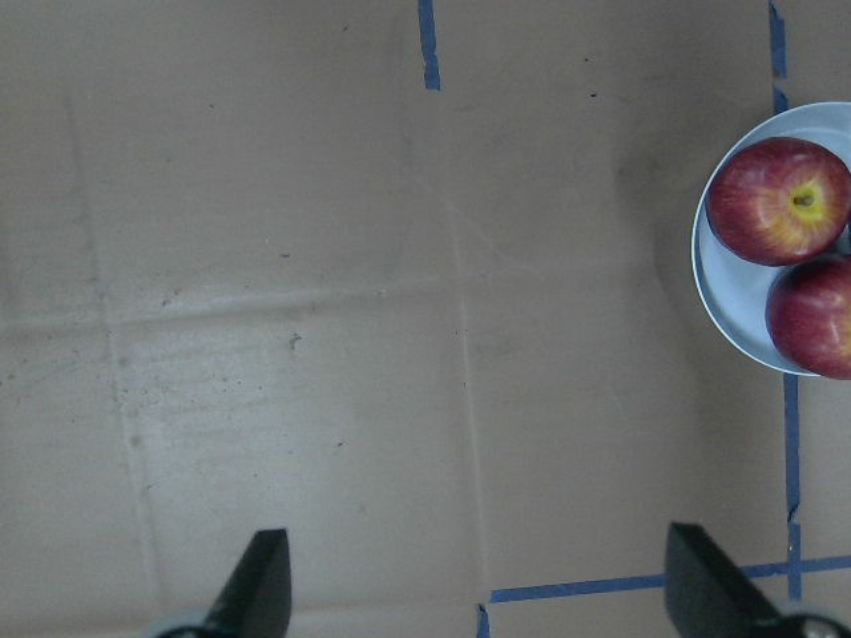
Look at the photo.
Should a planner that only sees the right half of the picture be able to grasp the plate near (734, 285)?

Yes

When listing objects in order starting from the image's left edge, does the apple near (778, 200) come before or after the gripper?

After

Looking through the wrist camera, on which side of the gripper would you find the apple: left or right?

Right

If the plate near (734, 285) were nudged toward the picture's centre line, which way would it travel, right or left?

Left

